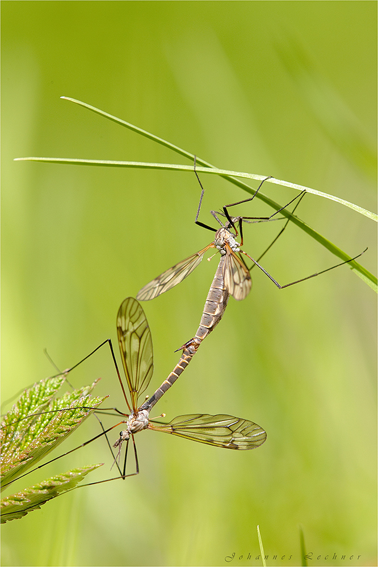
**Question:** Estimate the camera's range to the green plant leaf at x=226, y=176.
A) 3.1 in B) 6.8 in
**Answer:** A

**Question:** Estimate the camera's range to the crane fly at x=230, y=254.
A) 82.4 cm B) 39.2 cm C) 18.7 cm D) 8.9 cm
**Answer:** D

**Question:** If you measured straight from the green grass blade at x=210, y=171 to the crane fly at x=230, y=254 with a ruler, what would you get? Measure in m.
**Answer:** 0.017 m

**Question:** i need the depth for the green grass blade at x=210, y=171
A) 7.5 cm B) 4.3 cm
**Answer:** A

